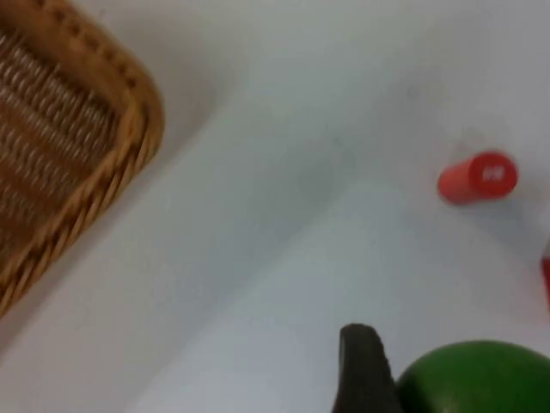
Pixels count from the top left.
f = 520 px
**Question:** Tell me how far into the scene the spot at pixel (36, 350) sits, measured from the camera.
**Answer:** 36.6 cm

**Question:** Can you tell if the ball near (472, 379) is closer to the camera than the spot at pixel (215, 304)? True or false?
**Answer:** True

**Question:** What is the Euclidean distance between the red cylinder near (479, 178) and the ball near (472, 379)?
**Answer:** 23.1 cm

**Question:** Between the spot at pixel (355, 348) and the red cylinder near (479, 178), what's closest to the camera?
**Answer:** The spot at pixel (355, 348)

